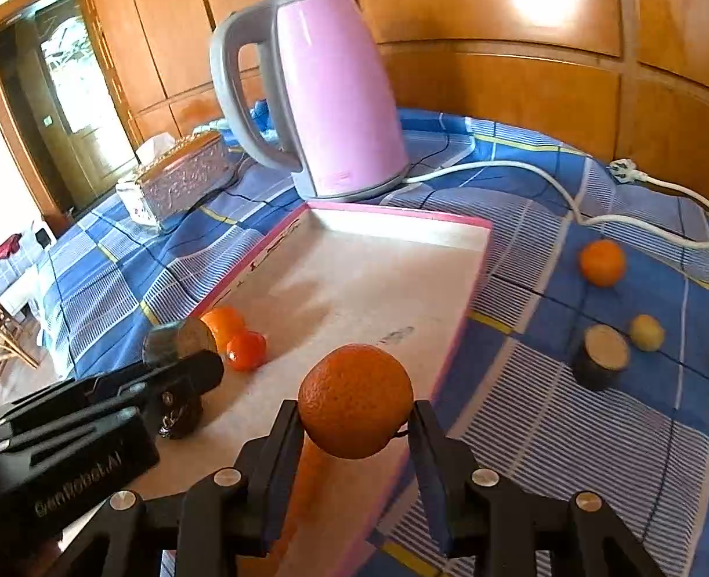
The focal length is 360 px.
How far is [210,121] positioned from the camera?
0.831 m

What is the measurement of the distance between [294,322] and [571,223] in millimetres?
257

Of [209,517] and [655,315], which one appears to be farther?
[655,315]

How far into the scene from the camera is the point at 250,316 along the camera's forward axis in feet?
0.923

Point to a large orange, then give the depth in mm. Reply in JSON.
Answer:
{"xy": [355, 401], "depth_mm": 101}

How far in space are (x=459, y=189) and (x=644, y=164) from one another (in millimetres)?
267

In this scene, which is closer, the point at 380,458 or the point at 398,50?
the point at 380,458

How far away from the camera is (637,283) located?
23.3cm

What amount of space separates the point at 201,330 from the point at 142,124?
1373mm

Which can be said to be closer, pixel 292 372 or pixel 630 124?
pixel 292 372

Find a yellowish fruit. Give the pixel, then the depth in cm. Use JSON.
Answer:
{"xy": [647, 333], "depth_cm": 18.4}

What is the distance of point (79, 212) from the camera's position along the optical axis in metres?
2.991

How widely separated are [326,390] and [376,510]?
2.84 inches

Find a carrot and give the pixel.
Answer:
[299, 495]

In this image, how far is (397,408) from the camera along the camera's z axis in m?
0.103

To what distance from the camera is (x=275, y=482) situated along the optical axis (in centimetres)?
7.7

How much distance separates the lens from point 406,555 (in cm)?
13.6

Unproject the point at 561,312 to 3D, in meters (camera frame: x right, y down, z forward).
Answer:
(0.153, 0.016, 0.231)

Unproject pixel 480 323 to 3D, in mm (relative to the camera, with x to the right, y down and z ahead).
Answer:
(88, 24, 236)

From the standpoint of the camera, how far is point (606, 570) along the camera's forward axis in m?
0.039
